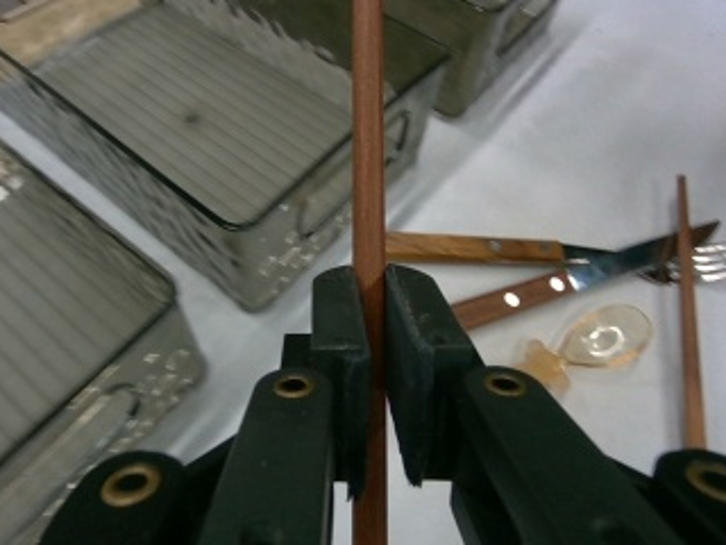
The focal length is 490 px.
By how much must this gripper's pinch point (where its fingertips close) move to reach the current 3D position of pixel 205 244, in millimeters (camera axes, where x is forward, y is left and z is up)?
(102, 72, 20)

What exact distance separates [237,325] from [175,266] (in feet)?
0.162

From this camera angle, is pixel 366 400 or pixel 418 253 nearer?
pixel 366 400

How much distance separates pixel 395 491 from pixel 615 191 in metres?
0.228

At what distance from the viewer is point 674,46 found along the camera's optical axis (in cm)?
40.1

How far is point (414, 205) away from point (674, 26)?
0.979 feet

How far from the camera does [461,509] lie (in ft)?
0.243

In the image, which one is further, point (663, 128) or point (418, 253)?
point (663, 128)

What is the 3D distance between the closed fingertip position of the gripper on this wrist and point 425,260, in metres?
0.161

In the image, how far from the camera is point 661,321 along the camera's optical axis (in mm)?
272

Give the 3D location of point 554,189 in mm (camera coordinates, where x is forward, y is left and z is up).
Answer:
(313, -118, 51)

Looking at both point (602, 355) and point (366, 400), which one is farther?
point (602, 355)

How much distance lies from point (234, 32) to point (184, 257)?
193mm

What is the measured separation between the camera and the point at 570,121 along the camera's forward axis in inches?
13.63

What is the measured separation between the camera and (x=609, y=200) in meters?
0.312

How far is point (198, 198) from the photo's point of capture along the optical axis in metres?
0.280

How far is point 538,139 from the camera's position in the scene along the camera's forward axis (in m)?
0.334

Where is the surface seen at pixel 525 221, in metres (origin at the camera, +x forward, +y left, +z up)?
(0.297, -0.095, 0.030)

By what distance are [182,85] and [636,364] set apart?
1.054 feet

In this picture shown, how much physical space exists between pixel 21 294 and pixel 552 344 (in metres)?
0.273

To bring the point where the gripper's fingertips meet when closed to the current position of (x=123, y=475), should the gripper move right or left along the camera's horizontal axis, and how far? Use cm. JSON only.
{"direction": "left", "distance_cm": 3.0}

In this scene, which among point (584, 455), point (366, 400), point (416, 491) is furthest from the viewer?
point (416, 491)

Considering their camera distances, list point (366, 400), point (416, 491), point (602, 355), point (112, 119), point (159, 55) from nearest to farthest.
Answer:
point (366, 400) < point (416, 491) < point (602, 355) < point (112, 119) < point (159, 55)

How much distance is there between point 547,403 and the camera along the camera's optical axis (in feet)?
0.220

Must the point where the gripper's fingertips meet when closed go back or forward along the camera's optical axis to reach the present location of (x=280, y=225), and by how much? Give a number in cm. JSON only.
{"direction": "forward", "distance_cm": 9.0}

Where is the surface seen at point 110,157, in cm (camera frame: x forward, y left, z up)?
(22.2, 11.8, 5.4)

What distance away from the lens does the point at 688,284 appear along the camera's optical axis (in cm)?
28.0
